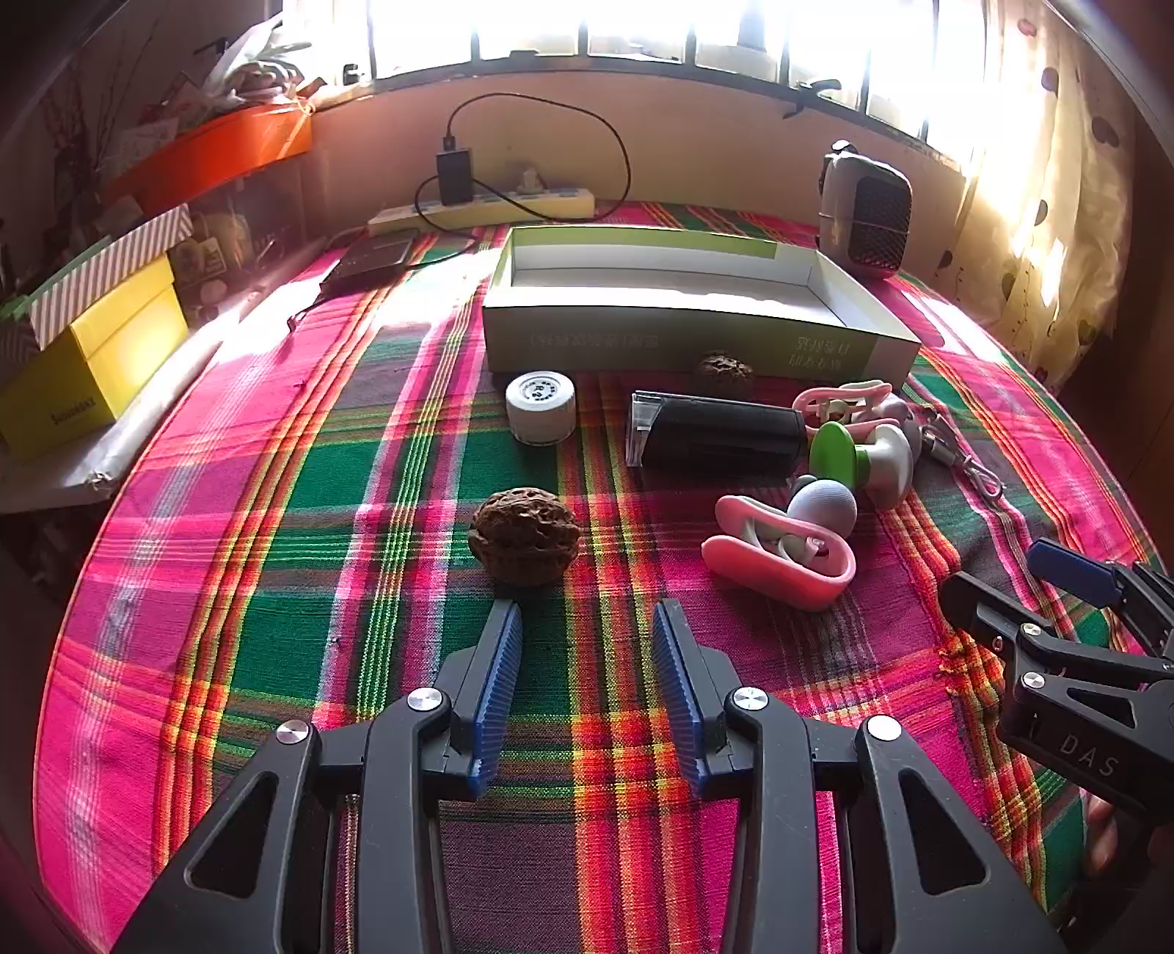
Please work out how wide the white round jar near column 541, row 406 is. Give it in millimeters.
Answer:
27 millimetres.
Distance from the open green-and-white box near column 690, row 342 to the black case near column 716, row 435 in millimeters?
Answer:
72 millimetres.
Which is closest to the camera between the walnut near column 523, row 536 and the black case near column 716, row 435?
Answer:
The walnut.
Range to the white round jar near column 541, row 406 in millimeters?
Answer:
166 millimetres.
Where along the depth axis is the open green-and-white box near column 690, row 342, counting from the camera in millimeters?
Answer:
202 millimetres.
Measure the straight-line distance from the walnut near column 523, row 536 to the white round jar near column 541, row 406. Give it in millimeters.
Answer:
63 millimetres.
